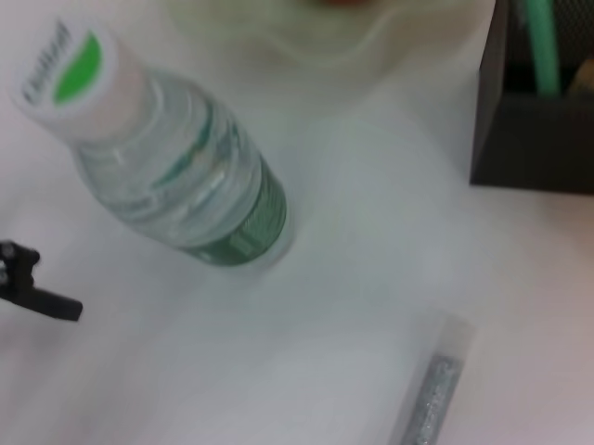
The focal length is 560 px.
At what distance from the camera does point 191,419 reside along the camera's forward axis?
28.5 centimetres

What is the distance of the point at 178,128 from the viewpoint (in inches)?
6.90

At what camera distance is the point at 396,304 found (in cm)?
28.5

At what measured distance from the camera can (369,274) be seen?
291 mm

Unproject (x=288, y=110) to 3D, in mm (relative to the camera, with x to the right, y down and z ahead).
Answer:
(-9, -65, 324)

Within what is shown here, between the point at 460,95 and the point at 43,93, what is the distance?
0.229 m

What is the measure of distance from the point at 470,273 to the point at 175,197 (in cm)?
16.2

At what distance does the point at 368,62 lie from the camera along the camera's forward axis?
0.324 meters

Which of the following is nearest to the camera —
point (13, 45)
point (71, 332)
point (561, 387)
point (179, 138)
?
point (179, 138)

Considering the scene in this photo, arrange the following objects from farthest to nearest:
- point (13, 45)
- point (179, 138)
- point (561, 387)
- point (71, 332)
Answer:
1. point (13, 45)
2. point (71, 332)
3. point (561, 387)
4. point (179, 138)

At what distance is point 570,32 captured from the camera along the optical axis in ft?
0.883

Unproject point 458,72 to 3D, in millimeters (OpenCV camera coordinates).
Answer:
(86, -84, 314)

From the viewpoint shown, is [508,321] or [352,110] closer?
[508,321]

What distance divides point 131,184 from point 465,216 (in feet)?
0.586

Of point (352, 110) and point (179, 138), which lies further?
point (352, 110)

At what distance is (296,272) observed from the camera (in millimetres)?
297

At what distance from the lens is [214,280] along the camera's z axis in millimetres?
303

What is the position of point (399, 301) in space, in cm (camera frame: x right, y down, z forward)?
(4.9, 4.0, 28.5)

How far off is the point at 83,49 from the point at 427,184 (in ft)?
0.652

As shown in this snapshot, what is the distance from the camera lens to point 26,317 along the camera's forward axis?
1.032 ft

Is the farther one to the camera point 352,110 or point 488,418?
point 352,110

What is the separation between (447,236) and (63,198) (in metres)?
0.220

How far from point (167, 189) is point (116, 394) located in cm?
15.8
